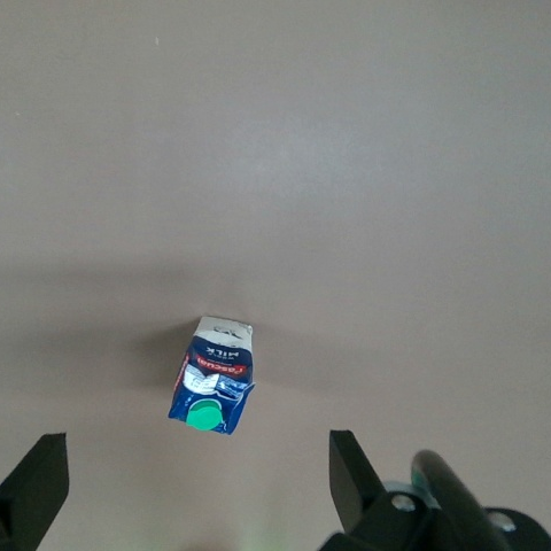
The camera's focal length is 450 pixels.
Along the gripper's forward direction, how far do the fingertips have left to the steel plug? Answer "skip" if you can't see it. skip
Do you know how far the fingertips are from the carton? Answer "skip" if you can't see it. The separation between the fingertips and the carton measures 273 millimeters.
